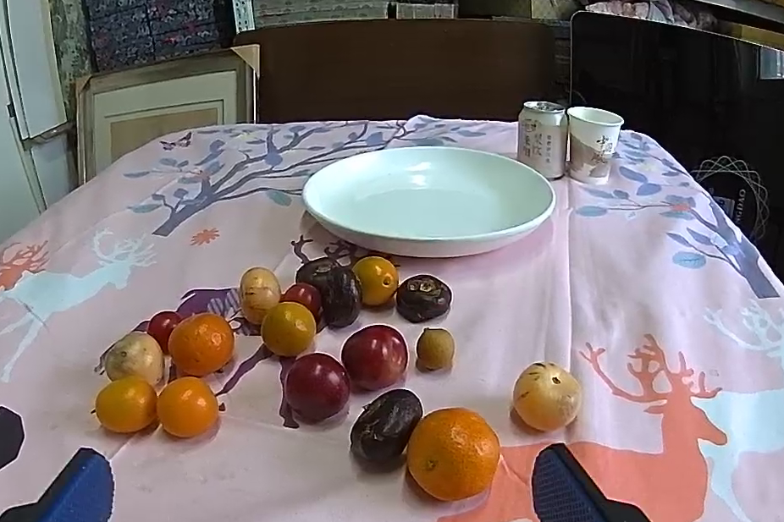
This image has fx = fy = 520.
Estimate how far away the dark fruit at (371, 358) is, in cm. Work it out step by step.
True size ≈ 4.0 cm
Endpoints: (347, 371), (405, 342)
Size in the image = √((405 - 347)² + (371 - 342)²) = 65 px
Depth = focal length × true size / size in the image = 520 × 4.0 / 65 = 32.0 cm
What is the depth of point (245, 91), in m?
1.38
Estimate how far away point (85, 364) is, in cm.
37.1
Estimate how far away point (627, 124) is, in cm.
111.1
